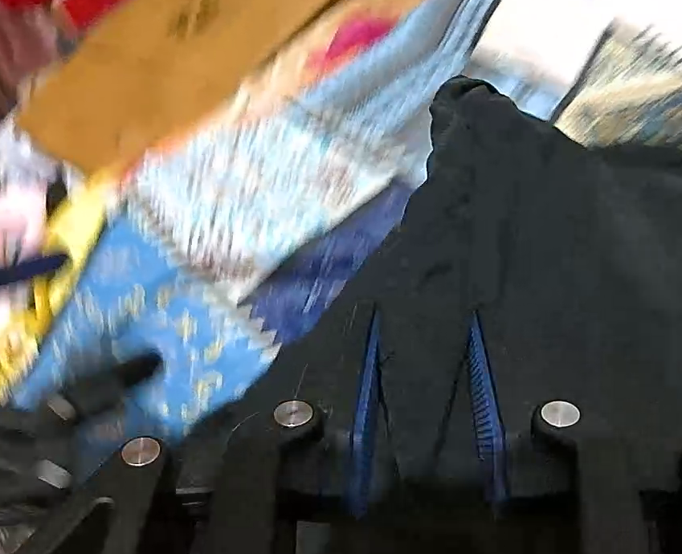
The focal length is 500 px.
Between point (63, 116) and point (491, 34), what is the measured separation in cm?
54.5

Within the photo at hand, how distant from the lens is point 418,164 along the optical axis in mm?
333

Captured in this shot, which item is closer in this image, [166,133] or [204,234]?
[204,234]

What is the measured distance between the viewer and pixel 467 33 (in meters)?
0.399

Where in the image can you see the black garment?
[675,246]

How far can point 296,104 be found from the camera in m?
0.383

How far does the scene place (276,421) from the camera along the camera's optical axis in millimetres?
75

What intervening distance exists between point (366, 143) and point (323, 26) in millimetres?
265

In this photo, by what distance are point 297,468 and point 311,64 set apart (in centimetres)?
48.3

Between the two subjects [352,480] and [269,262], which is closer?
[352,480]

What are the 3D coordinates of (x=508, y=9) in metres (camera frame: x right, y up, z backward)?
(0.147, 0.238, -0.379)

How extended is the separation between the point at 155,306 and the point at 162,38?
0.472m

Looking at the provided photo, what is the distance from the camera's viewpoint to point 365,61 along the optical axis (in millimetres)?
413

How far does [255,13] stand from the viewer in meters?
0.595

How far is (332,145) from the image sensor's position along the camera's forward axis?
347 mm

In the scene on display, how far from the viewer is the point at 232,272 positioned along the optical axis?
0.298 m

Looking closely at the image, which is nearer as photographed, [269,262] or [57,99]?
[269,262]

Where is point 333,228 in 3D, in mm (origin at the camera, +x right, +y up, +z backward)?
(-4, 29, -301)
